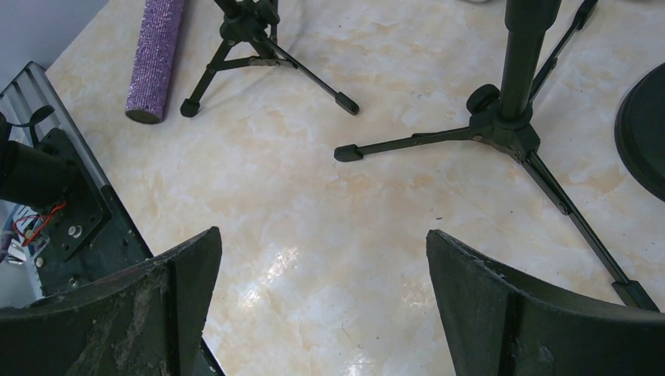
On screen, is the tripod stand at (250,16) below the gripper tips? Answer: No.
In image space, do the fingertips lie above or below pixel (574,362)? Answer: In the image, the fingertips are above pixel (574,362).
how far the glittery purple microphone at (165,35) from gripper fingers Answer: The fingertips are 14.5 inches from the glittery purple microphone.
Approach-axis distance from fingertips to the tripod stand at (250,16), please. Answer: I'd say 8.8 inches.
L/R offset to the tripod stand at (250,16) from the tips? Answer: Maybe 2.6 inches to the left.
